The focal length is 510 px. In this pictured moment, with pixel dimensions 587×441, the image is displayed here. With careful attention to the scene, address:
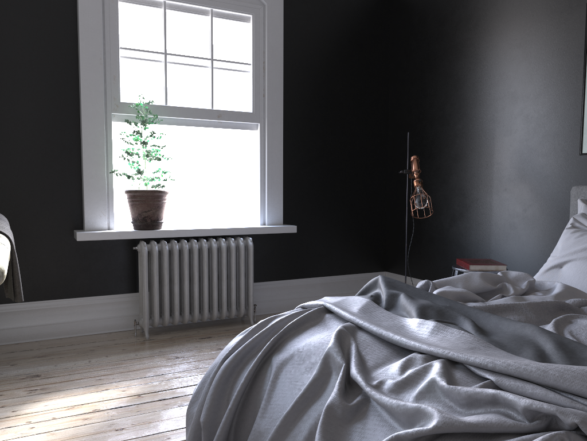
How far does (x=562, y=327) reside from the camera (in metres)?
2.11

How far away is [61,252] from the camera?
4.30m

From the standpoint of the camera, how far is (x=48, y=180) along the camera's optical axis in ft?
13.8

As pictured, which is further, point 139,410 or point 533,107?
point 533,107

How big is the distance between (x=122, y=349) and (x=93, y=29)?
260cm

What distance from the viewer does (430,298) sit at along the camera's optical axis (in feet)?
7.76

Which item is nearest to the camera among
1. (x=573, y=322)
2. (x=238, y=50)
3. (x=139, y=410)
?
(x=573, y=322)

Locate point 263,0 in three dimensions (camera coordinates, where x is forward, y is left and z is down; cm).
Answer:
(482, 28, -218)

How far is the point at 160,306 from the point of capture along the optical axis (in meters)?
4.52

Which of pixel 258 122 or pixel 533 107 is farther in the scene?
pixel 258 122

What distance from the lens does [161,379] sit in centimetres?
337

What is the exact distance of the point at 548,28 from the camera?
3960 mm

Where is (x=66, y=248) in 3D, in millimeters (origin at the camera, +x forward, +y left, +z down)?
(4315, 1925, 155)

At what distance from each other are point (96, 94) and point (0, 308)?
1903 millimetres

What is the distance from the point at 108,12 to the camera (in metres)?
4.23

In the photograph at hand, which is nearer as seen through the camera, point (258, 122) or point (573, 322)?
point (573, 322)

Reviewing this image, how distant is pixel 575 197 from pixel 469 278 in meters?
1.51

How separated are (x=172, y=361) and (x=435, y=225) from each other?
9.51ft

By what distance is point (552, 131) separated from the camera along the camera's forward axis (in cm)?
396

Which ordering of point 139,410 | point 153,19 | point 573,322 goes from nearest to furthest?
point 573,322, point 139,410, point 153,19

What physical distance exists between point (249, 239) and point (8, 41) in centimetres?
252

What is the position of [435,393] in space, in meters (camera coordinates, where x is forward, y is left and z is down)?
(1.52, -0.43, 0.49)

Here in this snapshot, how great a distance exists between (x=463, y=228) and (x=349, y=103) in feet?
5.97
